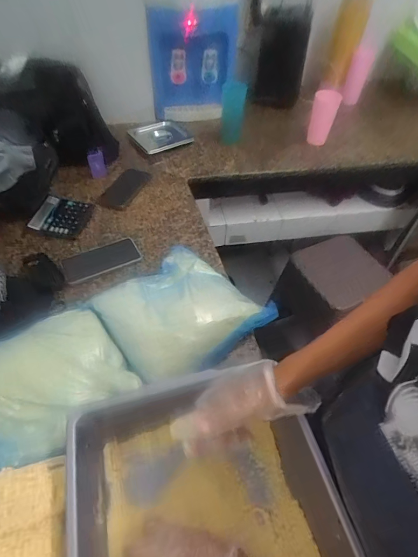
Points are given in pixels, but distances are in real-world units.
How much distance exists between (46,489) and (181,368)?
0.245m

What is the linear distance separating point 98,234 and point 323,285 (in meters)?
0.691

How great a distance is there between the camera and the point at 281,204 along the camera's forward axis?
3.736ft

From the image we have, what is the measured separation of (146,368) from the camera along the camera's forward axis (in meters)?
0.578

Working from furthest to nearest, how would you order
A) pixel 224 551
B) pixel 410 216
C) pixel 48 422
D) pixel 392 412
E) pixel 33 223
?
pixel 410 216, pixel 33 223, pixel 48 422, pixel 224 551, pixel 392 412

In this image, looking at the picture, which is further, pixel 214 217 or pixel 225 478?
pixel 214 217

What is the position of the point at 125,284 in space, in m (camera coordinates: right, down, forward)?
(-0.159, 0.012, 0.654)

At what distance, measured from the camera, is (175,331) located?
0.592m

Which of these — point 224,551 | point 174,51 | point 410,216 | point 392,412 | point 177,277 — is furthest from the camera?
point 410,216

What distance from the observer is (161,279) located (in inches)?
26.33

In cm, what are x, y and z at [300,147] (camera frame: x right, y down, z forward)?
(28.7, -40.8, 107.5)

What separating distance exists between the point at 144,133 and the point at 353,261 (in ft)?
2.579

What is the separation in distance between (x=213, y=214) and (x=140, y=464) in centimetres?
77.6

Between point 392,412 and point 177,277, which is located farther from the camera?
point 177,277

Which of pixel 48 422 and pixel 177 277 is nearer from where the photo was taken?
pixel 48 422

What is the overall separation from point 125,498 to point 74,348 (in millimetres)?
236

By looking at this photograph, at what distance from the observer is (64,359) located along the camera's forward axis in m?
0.553

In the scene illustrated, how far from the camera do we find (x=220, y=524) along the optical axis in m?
0.478

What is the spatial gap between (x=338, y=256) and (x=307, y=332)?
276 mm

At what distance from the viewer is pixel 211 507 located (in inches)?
19.40

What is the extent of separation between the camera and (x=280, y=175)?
40.34 inches

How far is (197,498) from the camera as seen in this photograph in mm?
499

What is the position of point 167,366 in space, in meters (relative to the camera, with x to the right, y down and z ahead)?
(-0.069, 0.147, 0.580)
